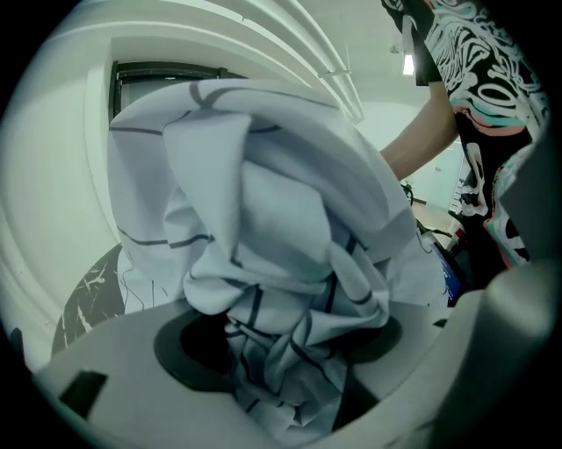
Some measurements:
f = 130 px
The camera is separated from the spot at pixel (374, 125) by 8.9 feet.
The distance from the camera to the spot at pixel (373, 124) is 8.9 feet.
